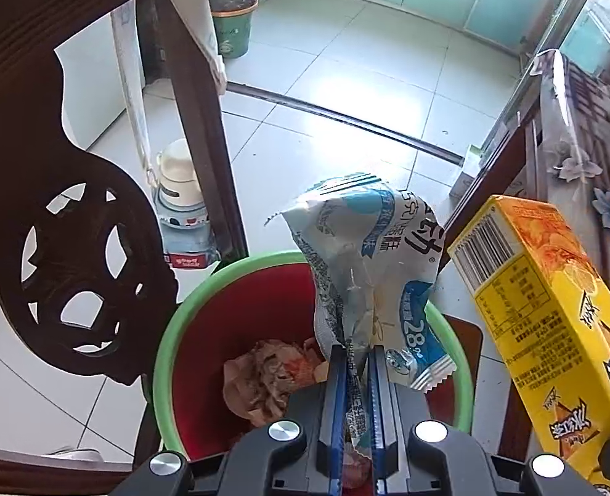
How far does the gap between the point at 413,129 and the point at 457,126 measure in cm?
22.9

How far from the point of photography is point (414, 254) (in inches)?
4.60

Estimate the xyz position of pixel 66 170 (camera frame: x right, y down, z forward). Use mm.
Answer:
(-168, -54, 223)

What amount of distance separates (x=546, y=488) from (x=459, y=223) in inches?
35.60

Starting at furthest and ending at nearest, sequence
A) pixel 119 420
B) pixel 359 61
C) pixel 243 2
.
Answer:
pixel 359 61
pixel 243 2
pixel 119 420

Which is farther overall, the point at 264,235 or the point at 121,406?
the point at 264,235

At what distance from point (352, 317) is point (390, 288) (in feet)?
0.050

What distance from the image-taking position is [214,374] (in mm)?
365

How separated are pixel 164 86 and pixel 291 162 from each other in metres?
0.739

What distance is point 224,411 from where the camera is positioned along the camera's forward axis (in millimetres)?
379

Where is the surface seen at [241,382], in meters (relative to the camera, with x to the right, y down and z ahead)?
(-0.071, 0.143, 0.386)

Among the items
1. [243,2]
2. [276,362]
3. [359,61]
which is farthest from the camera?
[359,61]

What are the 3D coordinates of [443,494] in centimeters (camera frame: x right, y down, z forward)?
(2.5, 4.8, 5.8)

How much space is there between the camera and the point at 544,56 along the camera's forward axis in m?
0.495

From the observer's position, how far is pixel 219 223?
0.464 m

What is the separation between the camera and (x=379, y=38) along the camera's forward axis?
73.26 inches

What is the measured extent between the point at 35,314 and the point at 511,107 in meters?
1.340

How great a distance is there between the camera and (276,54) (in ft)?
5.463

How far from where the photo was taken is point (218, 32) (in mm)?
1496

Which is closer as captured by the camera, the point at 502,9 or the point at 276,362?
the point at 276,362

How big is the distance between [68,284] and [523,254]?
288 millimetres

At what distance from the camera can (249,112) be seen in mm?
1417
